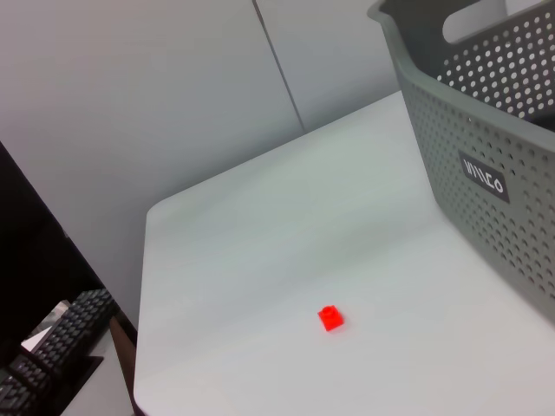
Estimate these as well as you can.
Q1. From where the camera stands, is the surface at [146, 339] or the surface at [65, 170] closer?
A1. the surface at [146, 339]

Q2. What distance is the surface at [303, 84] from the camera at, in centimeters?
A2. 83.0cm

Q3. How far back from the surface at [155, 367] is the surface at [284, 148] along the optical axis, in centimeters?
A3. 31.4cm

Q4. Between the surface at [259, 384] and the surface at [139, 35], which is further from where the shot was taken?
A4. the surface at [139, 35]

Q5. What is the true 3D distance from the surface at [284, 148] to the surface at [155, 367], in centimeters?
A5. 41.2cm

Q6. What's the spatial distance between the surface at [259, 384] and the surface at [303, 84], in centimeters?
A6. 53.4cm

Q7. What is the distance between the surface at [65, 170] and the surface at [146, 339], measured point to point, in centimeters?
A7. 36.2cm

